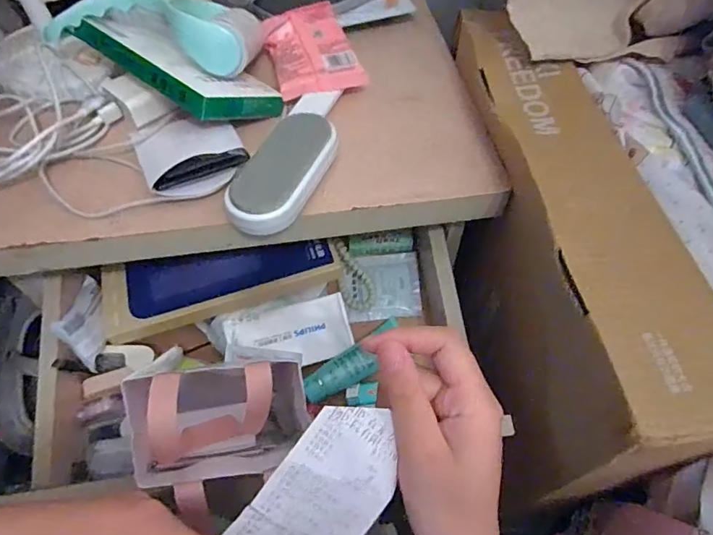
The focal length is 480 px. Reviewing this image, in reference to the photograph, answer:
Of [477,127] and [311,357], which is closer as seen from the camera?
[477,127]

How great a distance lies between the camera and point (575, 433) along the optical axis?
305 millimetres

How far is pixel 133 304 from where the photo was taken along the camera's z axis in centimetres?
47.2

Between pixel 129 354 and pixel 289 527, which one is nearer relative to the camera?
pixel 289 527

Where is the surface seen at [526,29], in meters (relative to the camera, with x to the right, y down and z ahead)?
(0.145, -0.201, 0.403)

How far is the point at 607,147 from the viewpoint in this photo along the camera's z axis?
35.5 cm

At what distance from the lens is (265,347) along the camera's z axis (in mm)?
484

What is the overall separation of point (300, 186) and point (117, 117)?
0.20 metres

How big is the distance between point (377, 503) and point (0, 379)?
1.790 ft

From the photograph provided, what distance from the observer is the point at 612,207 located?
0.32 m

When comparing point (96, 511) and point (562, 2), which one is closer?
point (96, 511)

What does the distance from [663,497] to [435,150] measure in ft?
1.03

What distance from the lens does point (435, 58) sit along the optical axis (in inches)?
19.66

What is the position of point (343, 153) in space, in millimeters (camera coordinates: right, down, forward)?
(-11, -98, 415)

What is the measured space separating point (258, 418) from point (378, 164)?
0.23 m

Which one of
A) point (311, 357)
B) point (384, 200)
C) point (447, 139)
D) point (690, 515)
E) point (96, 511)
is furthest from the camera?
point (311, 357)

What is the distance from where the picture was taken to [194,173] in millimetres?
365

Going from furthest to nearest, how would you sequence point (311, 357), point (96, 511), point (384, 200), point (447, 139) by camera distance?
point (311, 357) > point (447, 139) > point (384, 200) > point (96, 511)

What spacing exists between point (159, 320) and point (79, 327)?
0.215 ft

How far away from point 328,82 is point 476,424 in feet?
1.11

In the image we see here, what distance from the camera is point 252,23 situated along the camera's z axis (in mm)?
479

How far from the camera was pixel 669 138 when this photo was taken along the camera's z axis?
350 millimetres

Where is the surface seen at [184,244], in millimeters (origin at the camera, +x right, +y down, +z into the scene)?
(-134, -18, 381)
